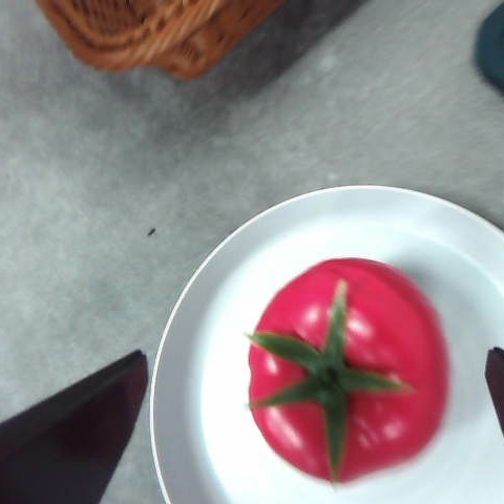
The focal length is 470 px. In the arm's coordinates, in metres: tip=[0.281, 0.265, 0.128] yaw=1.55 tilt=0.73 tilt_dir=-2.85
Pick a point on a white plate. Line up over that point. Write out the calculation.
White plate: at (198, 348)
Spot straight below the gripper: (344, 373)
Error right in the image ≈ -0.083 m
Error up in the image ≈ 0.016 m
Image right, in the arm's axes = (cos(yaw), sin(yaw)) = (cos(1.55), sin(1.55)) = (0.021, 1.000)
Image up, in the arm's axes = (-sin(yaw), cos(yaw)) = (-1.000, 0.021)
Move = error right · image right + error up · image up = -0.083 · (0.021, 1.000) + 0.016 · (-1.000, 0.021) = (-0.018, -0.083) m
Goal = tip + move = (0.281, 0.265) + (-0.018, -0.083) = (0.263, 0.182) m
Distance to move = √((-0.018)² + (-0.083)²) = 0.085 m
Lined up already (within 0.02 m)? 0.085 ≥ 0.02, so no
